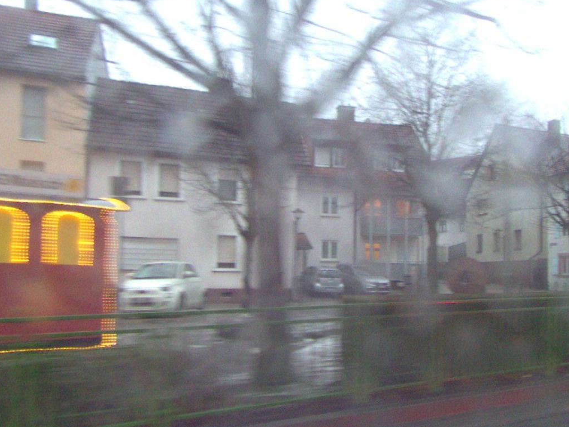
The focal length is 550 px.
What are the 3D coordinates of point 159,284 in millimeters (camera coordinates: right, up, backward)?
(-3203, -1744, -14077)

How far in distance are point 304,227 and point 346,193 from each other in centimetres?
344

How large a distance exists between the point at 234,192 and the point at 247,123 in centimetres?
1930

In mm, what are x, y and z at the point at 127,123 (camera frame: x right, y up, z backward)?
(-2053, 1124, -7348)

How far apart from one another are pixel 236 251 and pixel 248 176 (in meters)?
19.1

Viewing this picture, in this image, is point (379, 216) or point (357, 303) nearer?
point (357, 303)

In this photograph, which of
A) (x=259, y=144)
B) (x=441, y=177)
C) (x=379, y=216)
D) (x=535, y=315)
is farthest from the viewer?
(x=379, y=216)

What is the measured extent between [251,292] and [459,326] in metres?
2.38

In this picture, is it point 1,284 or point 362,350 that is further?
point 1,284

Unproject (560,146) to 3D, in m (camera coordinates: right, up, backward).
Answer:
(10.69, 2.45, -21.49)

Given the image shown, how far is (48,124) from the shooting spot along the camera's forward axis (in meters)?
22.4

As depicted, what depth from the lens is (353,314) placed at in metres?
5.68

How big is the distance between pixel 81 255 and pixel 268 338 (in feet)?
10.8

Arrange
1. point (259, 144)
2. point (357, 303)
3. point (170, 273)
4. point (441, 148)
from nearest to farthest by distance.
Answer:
1. point (357, 303)
2. point (259, 144)
3. point (170, 273)
4. point (441, 148)

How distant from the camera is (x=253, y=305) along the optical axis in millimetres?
5032

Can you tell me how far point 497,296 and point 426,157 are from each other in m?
14.2

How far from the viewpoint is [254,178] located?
19.9 ft

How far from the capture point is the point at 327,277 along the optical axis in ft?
93.5

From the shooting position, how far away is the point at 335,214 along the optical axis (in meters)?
34.6

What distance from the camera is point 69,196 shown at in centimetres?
817

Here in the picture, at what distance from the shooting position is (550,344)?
683cm

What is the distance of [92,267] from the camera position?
765cm

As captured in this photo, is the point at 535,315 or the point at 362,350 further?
the point at 535,315
